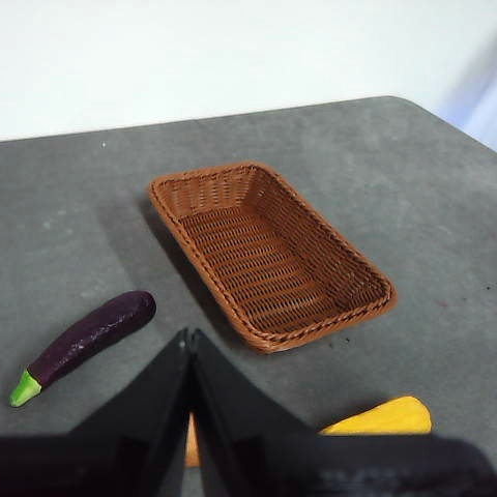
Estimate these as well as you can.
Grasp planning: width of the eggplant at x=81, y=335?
It measures about 3.5 centimeters.
